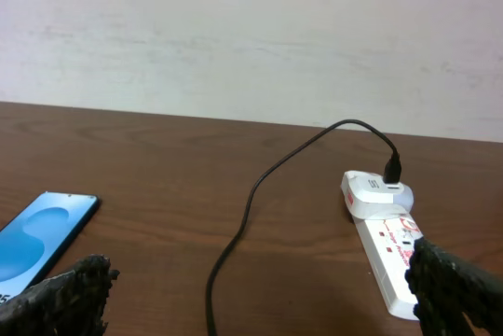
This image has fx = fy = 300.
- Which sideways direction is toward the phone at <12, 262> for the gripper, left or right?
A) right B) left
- B)
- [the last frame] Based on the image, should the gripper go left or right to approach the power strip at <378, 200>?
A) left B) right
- B)
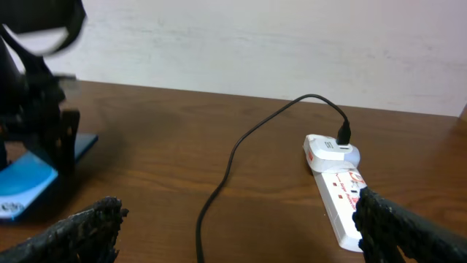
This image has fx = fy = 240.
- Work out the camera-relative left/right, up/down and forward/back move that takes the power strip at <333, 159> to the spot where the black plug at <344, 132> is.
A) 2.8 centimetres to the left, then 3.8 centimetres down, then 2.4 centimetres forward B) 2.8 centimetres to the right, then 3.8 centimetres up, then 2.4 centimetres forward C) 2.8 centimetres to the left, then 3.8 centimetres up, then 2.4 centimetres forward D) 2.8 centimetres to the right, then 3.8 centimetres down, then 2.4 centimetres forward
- B)
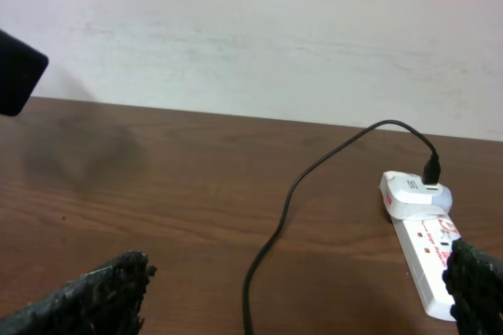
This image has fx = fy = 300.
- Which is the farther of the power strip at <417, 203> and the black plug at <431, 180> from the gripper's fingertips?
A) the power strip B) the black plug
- B)
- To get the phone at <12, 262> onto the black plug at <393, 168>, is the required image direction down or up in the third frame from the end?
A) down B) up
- B)
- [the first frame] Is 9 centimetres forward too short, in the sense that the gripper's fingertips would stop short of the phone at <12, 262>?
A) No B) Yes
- B)
